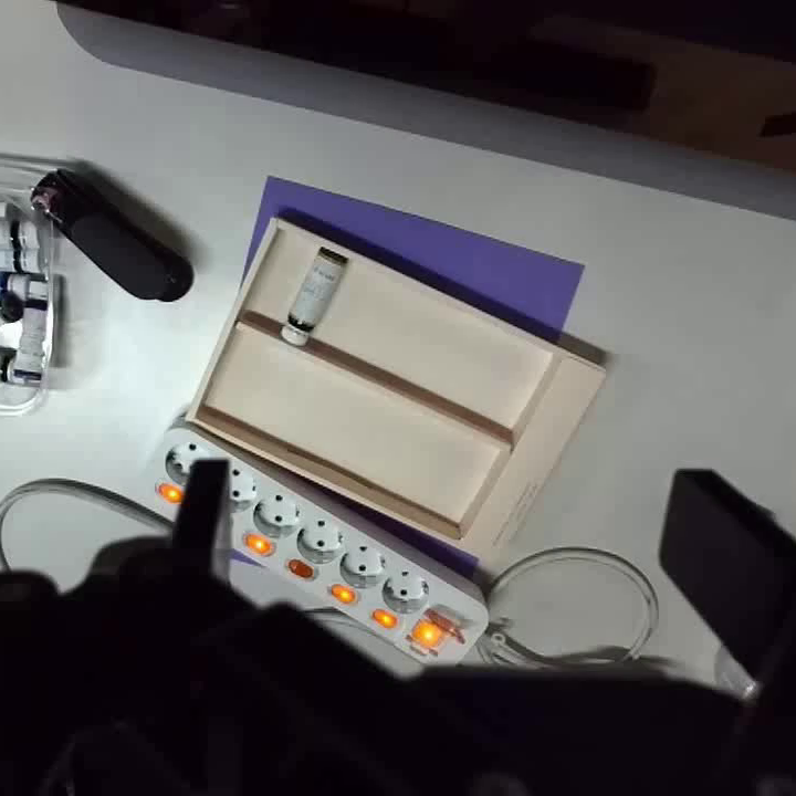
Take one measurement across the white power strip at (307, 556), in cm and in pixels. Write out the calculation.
Actual size ≈ 31.0 cm
Edges: (149, 466), (470, 650)
Size in pixels = sqrt((470 - 149)^2 + (650 - 466)^2) = 370 px
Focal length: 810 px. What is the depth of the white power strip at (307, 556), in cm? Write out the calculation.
Depth = focal length * actual size / size in pixels = 810 * 31.0 / 370 = 67.9 cm
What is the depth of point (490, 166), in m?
0.618
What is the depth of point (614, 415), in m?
0.666
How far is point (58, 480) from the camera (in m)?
0.714
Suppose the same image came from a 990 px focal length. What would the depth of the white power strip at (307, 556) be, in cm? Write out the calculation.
Depth = focal length * actual size / size in pixels = 990 * 31.0 / 370 = 82.9 cm
